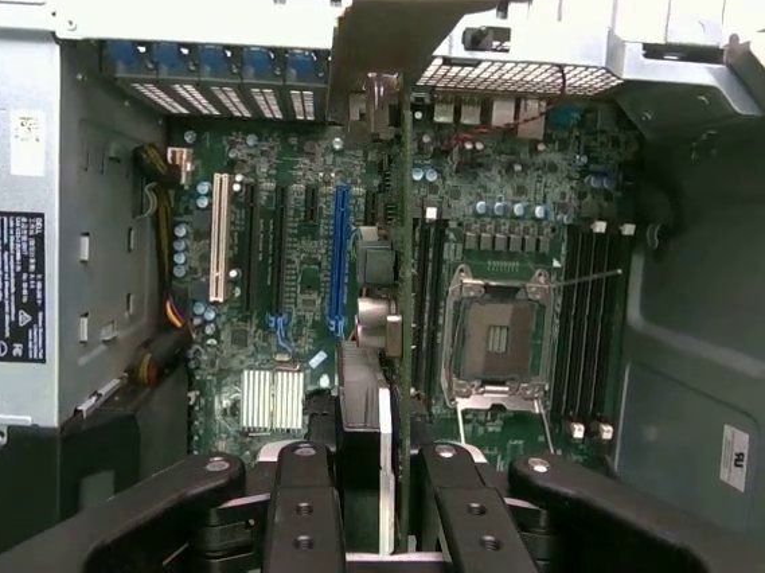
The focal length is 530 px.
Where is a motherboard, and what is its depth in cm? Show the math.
Position in the image: (297, 217)
Opposite edges: (172, 286), (623, 286)
Size in the image = 623 − 172 = 451 px
Real size ≈ 31.8 cm
Distance = focal length × real size ÷ size in the image = 530 × 31.8 ÷ 451 = 37.4 cm
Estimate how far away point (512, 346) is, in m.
0.377
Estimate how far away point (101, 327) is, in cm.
27.3
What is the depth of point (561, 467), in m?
0.101
